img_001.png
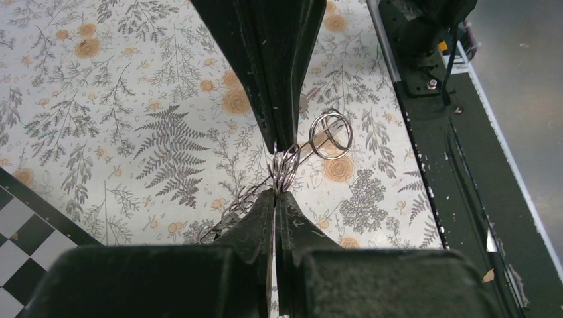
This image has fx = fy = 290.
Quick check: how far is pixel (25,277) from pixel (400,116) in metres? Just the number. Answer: 0.497
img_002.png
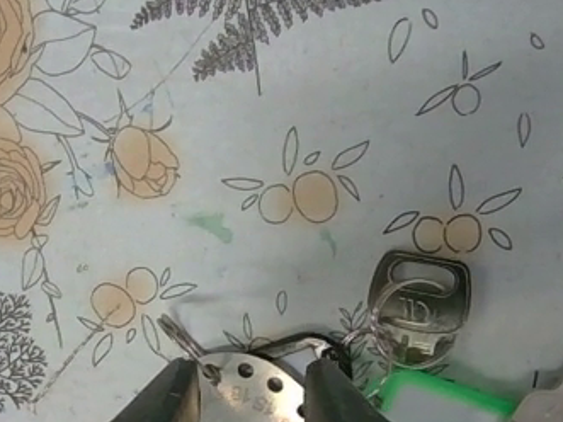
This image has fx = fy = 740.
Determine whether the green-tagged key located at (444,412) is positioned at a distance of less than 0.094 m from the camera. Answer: No.
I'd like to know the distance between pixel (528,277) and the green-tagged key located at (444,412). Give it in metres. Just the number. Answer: 0.040
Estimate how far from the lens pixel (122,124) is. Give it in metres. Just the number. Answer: 0.185
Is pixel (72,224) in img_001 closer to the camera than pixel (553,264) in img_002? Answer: No.
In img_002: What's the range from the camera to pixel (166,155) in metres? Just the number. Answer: 0.186
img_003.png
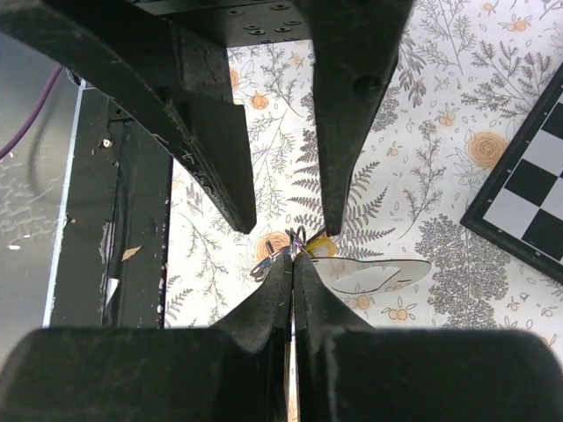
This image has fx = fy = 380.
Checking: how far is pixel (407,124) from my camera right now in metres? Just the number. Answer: 0.398
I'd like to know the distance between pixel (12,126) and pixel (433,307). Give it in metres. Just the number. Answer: 0.536
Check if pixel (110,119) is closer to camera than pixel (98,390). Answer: No.
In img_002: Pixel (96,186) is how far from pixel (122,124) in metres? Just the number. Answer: 0.017
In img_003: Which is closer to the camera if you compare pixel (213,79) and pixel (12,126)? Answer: pixel (213,79)
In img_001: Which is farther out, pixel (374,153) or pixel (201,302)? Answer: pixel (374,153)
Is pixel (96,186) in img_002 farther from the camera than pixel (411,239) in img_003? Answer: No.
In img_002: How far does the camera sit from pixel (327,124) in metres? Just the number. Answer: 0.180
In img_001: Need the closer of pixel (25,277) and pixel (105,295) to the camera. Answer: pixel (105,295)
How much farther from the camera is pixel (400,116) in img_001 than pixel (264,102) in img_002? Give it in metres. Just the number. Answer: 0.230
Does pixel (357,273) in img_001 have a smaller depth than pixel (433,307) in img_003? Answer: Yes.
